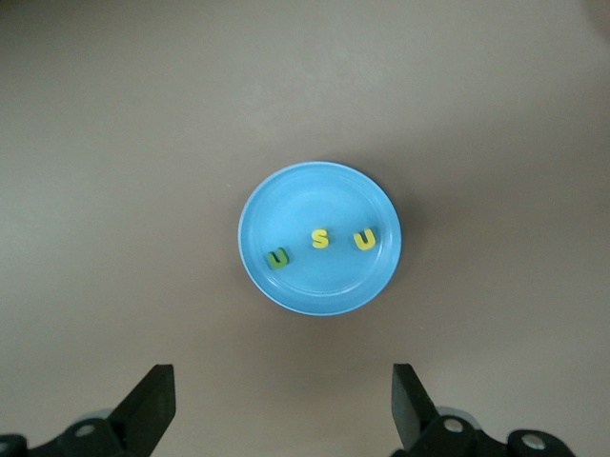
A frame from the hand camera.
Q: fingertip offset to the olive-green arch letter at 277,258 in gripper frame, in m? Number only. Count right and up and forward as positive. -0.029, 0.001, 0.316
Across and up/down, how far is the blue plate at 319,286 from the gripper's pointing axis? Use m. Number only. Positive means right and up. 0.025, -0.035
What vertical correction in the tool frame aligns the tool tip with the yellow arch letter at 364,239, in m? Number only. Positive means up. 0.028
